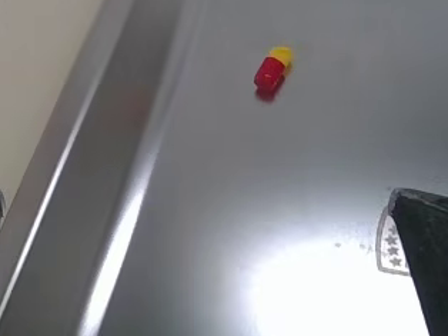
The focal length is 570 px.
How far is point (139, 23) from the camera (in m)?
0.208
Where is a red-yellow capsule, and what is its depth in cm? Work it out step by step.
Location: (277, 66)
Edges: (260, 92), (287, 47)
Size in pixels = sqrt((287 - 260)^2 + (92 - 47)^2) = 52 px
Physical size: about 1.9 cm
Distance from the camera = focal length * physical size / size in pixels = 570 * 1.9 / 52 = 20.8 cm
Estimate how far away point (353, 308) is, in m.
0.146
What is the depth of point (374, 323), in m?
0.142
